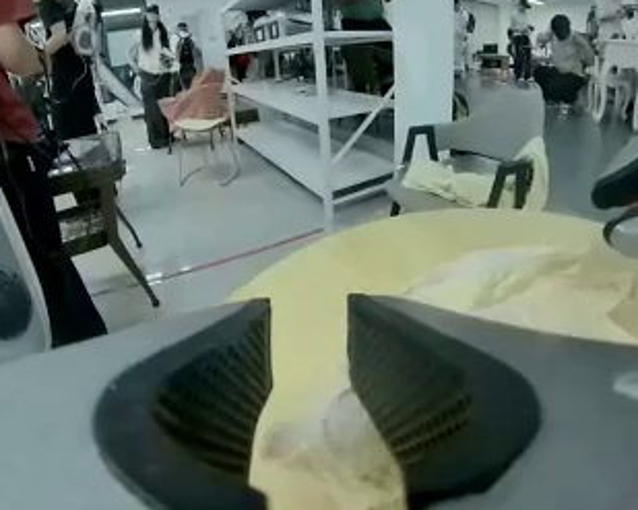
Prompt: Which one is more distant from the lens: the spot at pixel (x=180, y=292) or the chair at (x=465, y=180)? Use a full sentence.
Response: For the spot at pixel (x=180, y=292) versus the chair at (x=465, y=180), the deeper object is the spot at pixel (x=180, y=292).

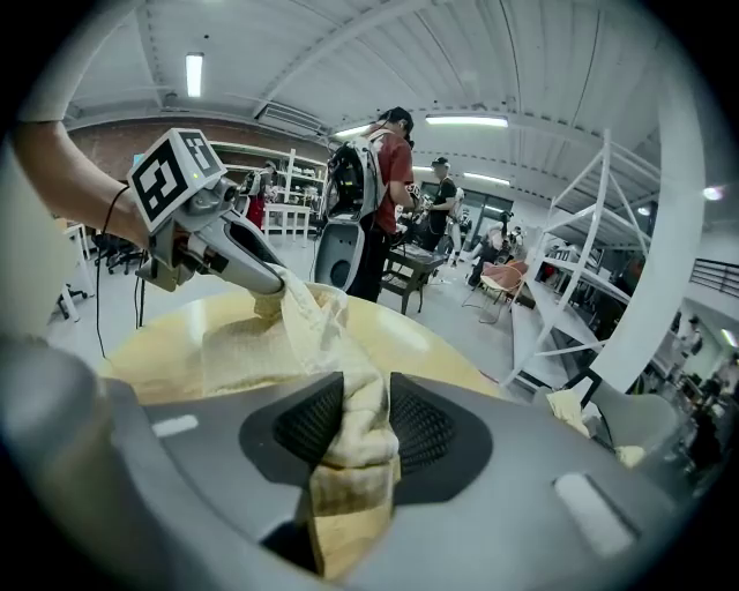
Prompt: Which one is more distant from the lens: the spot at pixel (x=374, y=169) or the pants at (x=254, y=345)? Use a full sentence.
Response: For the spot at pixel (x=374, y=169) versus the pants at (x=254, y=345), the deeper object is the spot at pixel (x=374, y=169).

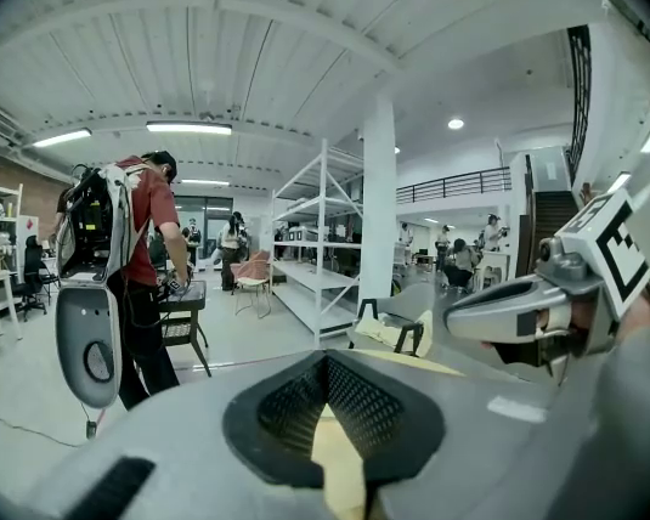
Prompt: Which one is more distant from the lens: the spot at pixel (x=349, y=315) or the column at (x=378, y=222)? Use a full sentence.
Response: For the spot at pixel (x=349, y=315) versus the column at (x=378, y=222), the deeper object is the spot at pixel (x=349, y=315).

